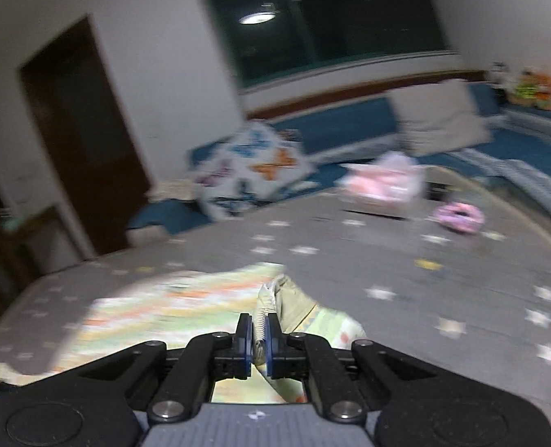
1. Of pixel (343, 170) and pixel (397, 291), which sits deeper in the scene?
pixel (343, 170)
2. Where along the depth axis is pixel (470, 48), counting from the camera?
1.86 metres
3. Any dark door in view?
yep
